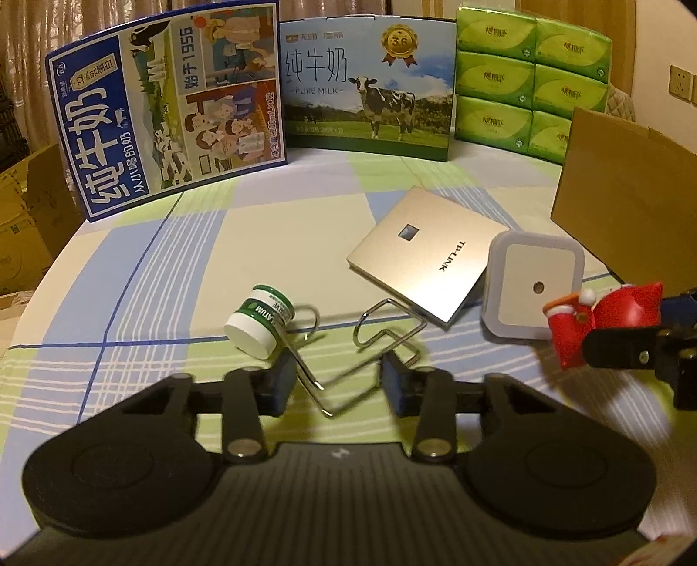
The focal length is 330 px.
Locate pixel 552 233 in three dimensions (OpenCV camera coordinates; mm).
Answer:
(215, -42, 275)

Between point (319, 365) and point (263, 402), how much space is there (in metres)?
0.080

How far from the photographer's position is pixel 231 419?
70 millimetres

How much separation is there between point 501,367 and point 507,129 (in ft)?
1.451

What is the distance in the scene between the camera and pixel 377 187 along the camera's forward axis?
34.6 centimetres

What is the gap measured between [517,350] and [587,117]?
0.225 meters

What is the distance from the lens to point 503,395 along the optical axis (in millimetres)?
79

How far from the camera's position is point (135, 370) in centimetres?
16.7

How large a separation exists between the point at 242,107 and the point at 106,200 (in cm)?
20.1

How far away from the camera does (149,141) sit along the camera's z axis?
0.996 ft

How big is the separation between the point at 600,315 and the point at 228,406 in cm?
16.1

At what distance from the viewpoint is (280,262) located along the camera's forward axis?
24.7 cm

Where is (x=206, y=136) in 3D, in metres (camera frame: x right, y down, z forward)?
(-0.157, -0.163, 0.336)

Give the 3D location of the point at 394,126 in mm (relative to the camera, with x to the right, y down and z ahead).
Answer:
(74, -200, 401)

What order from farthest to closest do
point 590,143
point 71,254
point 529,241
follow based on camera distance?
point 71,254 → point 590,143 → point 529,241

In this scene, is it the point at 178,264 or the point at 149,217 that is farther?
the point at 149,217

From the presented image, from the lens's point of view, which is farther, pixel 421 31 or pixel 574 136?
pixel 421 31

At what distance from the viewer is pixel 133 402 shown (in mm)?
71

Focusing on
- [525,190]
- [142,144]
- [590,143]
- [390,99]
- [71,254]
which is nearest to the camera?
[590,143]

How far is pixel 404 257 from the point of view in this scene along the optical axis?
0.219 metres

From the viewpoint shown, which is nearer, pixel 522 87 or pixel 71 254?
pixel 71 254

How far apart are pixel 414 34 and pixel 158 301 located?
400 mm

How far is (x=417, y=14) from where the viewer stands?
778 mm
